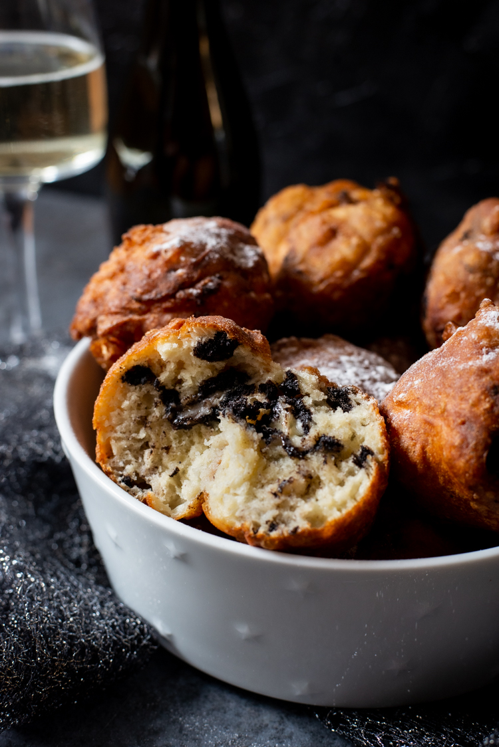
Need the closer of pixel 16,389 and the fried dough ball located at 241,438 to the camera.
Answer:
The fried dough ball located at 241,438
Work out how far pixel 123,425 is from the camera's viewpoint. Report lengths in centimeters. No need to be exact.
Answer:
31 centimeters
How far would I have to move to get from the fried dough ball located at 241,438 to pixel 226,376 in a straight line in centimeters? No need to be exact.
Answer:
2 centimeters
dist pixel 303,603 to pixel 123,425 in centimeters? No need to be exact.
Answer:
7 centimeters
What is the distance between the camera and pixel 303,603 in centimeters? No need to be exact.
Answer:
29 centimeters
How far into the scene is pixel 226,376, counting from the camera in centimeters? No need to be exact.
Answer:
31 centimeters
